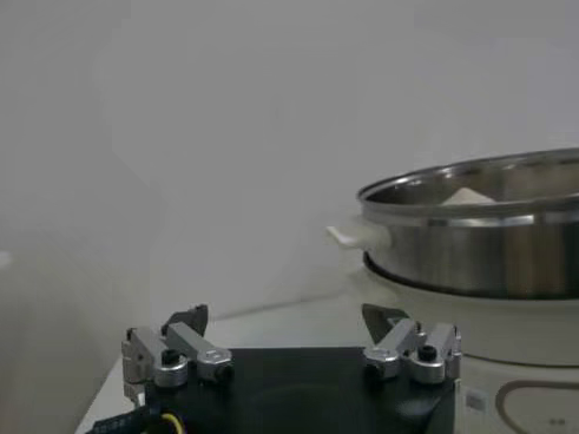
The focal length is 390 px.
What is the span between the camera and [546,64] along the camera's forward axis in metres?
0.715

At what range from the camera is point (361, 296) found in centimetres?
38.2

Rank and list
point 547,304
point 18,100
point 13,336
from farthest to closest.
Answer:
1. point 13,336
2. point 18,100
3. point 547,304

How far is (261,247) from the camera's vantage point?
71.2cm

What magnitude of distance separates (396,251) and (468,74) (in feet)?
1.641

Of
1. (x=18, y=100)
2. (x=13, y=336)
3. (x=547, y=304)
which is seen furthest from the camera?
(x=13, y=336)

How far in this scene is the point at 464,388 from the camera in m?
0.327

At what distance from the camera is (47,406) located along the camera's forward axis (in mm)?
713

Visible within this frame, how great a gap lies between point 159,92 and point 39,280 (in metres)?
0.401

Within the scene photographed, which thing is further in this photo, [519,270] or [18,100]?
[18,100]

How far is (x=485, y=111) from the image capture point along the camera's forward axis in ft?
2.358

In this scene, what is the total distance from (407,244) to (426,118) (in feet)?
1.452

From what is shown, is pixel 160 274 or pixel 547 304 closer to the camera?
pixel 547 304

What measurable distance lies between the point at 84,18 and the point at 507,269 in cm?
69.2

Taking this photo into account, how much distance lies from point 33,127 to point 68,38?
0.160 m

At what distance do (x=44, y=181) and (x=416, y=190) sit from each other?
0.606 m

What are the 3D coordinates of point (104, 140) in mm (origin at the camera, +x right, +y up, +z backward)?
(-319, 130, -647)

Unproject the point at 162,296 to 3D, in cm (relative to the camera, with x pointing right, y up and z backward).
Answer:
(-23.7, -14.8, -70.4)

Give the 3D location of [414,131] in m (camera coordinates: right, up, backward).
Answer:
(0.223, 0.153, -0.710)

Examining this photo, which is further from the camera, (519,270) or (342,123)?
(342,123)

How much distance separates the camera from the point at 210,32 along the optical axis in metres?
0.639

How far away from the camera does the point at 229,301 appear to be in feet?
2.364

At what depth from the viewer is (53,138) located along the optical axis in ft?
2.087
